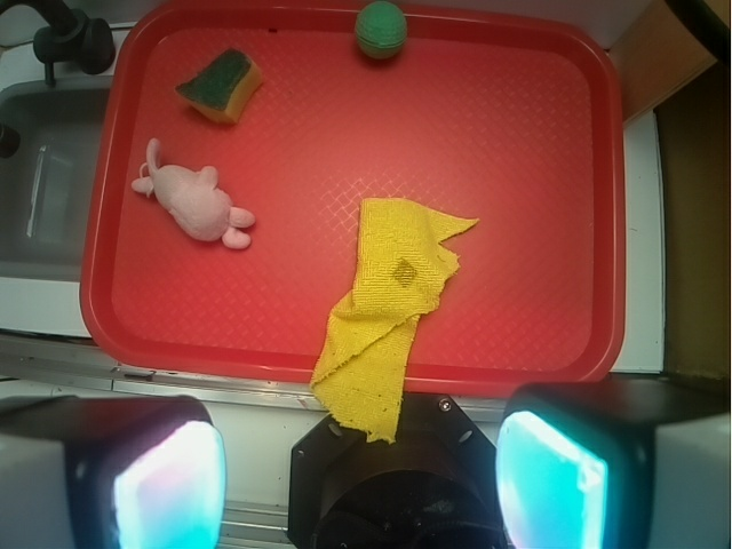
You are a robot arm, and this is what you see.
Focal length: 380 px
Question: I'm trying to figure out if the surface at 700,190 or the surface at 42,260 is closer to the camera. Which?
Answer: the surface at 700,190

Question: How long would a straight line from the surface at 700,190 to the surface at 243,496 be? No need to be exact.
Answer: 41 cm

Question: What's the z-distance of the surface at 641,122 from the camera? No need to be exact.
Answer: 29 cm

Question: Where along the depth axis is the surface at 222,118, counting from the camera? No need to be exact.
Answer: 29 cm

